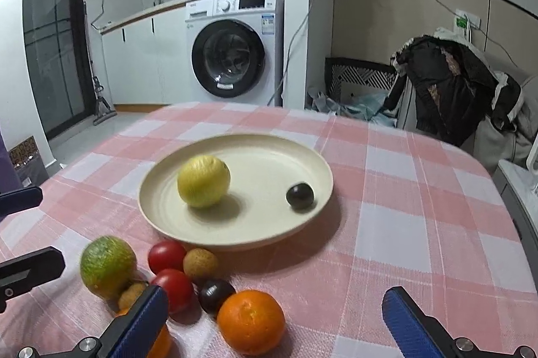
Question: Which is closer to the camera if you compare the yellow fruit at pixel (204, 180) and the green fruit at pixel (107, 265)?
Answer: The green fruit.

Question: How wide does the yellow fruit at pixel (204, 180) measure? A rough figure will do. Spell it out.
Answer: Five centimetres.

